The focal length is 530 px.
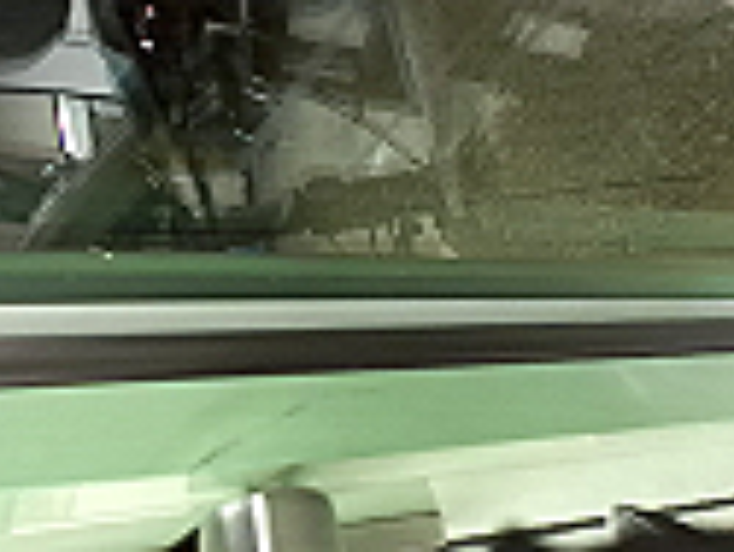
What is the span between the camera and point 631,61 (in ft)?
2.990

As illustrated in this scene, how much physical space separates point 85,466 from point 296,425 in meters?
0.050

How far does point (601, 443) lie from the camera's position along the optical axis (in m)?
0.173

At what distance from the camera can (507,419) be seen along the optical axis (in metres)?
0.160

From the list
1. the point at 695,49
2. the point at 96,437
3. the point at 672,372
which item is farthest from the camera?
the point at 695,49

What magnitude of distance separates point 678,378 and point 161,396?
6.77 inches

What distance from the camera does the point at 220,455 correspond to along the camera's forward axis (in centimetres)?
13.1

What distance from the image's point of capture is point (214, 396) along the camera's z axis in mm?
137

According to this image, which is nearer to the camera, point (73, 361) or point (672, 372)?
point (73, 361)

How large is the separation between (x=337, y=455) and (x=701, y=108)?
1.015 m

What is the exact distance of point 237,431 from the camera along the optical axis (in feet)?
0.440

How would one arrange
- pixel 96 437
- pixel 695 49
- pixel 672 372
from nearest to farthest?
pixel 96 437
pixel 672 372
pixel 695 49

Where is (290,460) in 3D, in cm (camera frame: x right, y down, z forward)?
(-1.9, 4.7, 13.4)

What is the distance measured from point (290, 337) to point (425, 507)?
0.259 feet

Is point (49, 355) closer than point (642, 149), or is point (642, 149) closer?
point (49, 355)

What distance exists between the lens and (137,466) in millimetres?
125

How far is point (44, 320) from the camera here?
14.8 centimetres

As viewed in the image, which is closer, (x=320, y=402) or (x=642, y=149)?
(x=320, y=402)

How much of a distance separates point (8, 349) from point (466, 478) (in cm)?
13.9

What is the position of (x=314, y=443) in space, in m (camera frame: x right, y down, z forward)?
(-0.014, 0.044, 0.138)

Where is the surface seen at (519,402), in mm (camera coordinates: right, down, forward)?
(47, 39, 165)

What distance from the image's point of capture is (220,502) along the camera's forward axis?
136 millimetres

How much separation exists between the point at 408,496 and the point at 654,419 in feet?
0.281
